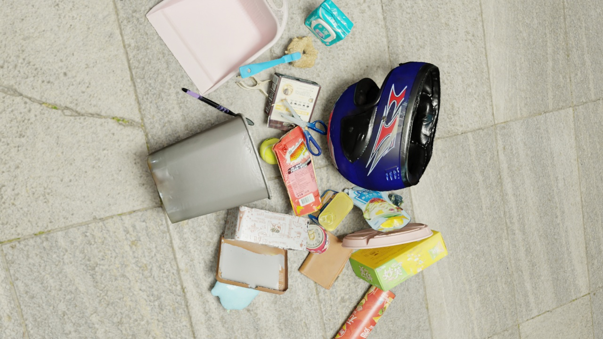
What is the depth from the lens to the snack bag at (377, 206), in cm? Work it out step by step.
Edges: (355, 186), (397, 229)
True span parallel to the image plane ≈ 15.5 cm
Apparent span = √((397 - 355)² + (229 - 186)²) = 60 px
Focal length ≈ 430 px
Depth = focal length × true span / apparent span = 430 × 15.5 / 60 = 111.1 cm
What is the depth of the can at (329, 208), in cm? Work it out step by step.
Edges: (343, 192), (320, 225)
True span parallel to the image plane ≈ 10.5 cm
Apparent span = √((343 - 320)² + (225 - 192)²) = 40 px
Depth = focal length × true span / apparent span = 430 × 10.5 / 40 = 112.9 cm
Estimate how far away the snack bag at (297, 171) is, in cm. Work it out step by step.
Edges: (286, 133), (312, 213)
True span parallel to the image plane ≈ 20.6 cm
Apparent span = √((312 - 286)² + (213 - 133)²) = 84 px
Depth = focal length × true span / apparent span = 430 × 20.6 / 84 = 105.5 cm
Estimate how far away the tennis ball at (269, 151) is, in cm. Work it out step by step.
Edges: (271, 137), (271, 164)
True span parallel to the image plane ≈ 6.6 cm
Apparent span = 164 - 137 = 27 px
Depth = focal length × true span / apparent span = 430 × 6.6 / 27 = 105.1 cm
